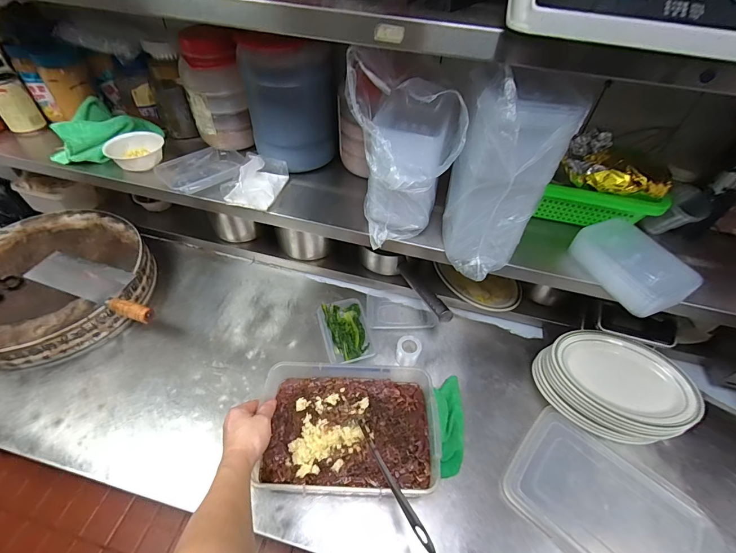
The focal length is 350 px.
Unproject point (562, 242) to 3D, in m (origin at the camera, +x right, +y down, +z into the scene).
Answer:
(0.356, -0.063, 0.650)

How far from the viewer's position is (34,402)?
2.298ft

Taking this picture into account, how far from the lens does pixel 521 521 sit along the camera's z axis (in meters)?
0.60

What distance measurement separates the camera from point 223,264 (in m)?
0.96

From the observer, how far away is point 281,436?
624 millimetres

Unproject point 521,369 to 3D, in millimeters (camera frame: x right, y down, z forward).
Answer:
(346, 209, 801)

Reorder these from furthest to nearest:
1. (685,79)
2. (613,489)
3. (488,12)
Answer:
(613,489) > (488,12) > (685,79)

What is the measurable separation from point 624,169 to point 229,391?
0.83 m

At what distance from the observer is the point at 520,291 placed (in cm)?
84.5

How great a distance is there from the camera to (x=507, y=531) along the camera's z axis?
0.59 metres

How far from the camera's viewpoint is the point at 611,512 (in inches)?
24.40

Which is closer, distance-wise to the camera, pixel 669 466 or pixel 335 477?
pixel 335 477

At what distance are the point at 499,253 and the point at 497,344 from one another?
33.2 centimetres

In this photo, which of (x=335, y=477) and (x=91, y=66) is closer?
(x=335, y=477)

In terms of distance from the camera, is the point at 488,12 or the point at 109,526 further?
the point at 109,526

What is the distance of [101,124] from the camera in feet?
2.50

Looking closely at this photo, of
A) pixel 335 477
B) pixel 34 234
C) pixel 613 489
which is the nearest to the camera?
pixel 335 477

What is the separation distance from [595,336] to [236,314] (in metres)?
0.79

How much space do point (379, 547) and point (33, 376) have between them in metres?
0.77

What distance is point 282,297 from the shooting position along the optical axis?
88.8 cm

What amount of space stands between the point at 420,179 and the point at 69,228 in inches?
36.09

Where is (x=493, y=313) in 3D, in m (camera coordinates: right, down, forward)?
(0.306, 0.090, 0.865)

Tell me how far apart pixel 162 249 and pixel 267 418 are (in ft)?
2.18
